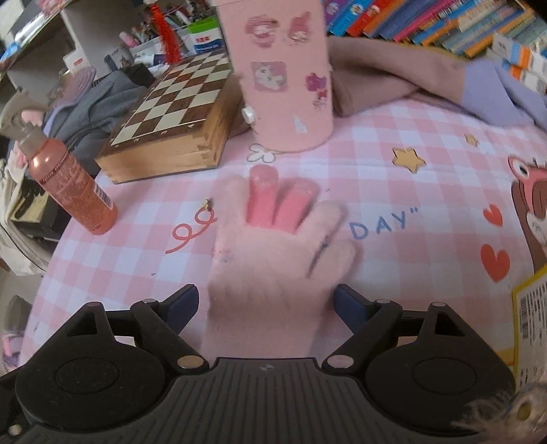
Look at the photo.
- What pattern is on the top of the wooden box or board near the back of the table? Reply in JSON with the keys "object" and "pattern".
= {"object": "wooden box or board", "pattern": "checkered"}
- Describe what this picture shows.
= A pale pink glove lies flat on a light tabletop decorated with small hearts and stars, with black gripper parts in front of it and a pink container, a checkered wooden board, a reddish bottle and other items around it.
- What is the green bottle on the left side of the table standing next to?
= The bottle on the left is reddish-orange rather than green, and it stands near a wooden board with a checkered top.
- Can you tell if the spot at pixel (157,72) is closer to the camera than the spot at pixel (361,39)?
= No.
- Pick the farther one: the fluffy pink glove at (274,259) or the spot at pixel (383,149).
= spot at pixel (383,149)
